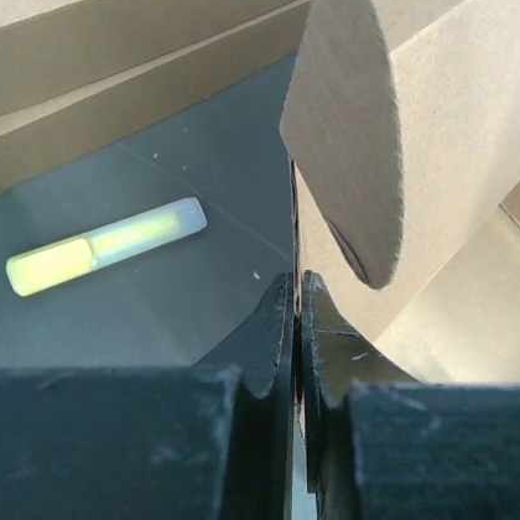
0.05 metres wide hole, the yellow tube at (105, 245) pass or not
Yep.

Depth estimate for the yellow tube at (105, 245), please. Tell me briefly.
The z-distance from the camera to the yellow tube at (105, 245) is 29.0 centimetres.

